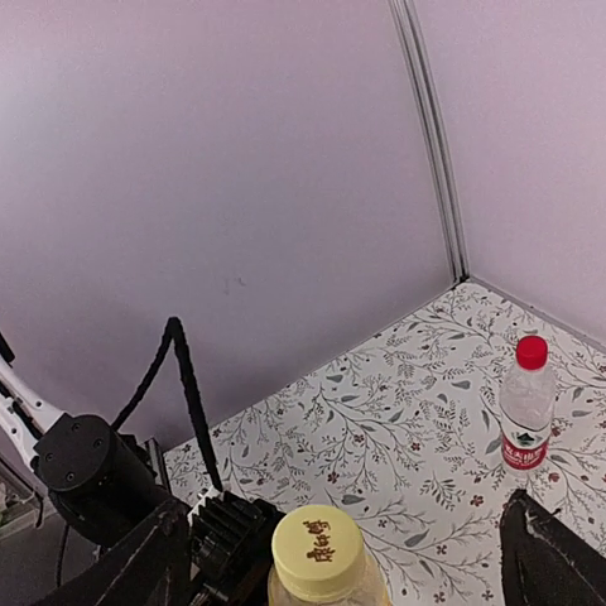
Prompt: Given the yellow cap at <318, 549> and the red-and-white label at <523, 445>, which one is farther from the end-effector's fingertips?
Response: red-and-white label

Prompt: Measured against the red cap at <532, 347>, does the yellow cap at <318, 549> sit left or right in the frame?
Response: left

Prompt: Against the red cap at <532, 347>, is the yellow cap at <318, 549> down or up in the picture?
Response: down

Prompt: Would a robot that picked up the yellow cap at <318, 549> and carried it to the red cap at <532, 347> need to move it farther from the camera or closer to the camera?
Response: farther

